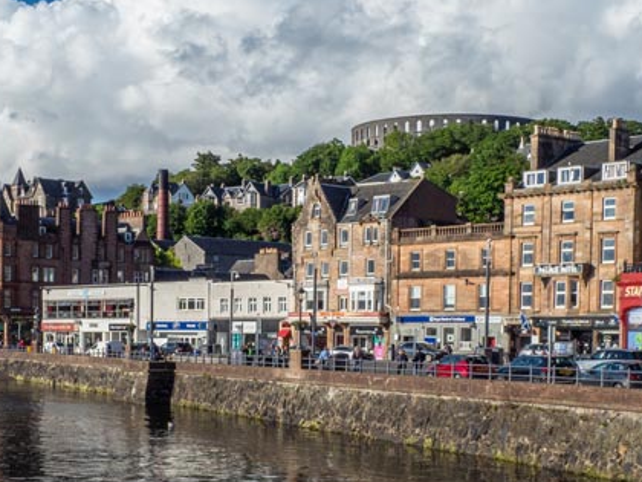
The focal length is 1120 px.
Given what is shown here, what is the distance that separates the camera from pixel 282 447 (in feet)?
153

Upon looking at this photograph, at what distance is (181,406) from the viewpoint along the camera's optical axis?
67.3 m

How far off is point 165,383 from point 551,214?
26.9 m

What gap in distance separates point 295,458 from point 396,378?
26.5 ft

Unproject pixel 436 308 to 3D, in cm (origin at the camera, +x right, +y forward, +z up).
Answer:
(798, 7863, -477)

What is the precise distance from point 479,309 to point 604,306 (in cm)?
918

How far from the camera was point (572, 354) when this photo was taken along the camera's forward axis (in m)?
54.7

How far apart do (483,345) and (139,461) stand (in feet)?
117

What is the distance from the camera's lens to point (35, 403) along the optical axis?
227 ft

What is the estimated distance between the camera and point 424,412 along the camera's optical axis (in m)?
46.9

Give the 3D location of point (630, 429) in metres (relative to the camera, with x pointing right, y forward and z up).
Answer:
(10.08, 37.01, -6.19)

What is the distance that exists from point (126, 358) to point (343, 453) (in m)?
33.8

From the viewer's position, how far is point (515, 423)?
137 ft

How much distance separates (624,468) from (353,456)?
11.0m

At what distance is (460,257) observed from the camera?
256 feet

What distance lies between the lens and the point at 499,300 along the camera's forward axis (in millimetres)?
75249

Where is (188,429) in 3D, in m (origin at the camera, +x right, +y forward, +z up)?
(-6.61, 54.93, -9.39)

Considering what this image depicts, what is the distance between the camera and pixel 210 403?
211ft
